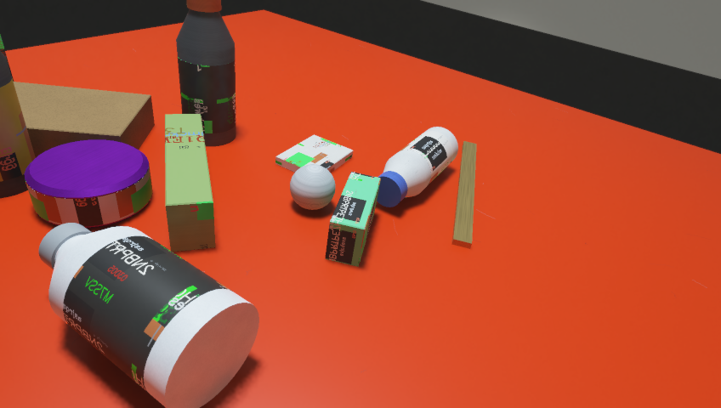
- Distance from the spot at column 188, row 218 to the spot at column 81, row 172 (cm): 9.7
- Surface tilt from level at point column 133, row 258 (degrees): 1
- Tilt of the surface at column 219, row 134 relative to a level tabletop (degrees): 89
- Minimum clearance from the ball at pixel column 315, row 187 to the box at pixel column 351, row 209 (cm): 1.0
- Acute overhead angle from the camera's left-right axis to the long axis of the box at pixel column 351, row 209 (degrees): 79
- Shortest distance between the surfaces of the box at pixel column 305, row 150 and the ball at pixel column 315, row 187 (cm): 2.1
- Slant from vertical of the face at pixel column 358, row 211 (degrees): 90
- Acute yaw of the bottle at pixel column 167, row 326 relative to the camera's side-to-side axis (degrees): 33
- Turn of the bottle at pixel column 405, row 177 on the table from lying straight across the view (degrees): 59
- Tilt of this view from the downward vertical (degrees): 56
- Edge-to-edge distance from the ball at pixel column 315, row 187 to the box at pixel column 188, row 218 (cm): 6.6
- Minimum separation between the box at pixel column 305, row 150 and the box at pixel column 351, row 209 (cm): 4.5
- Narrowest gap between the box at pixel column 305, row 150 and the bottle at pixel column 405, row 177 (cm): 5.2
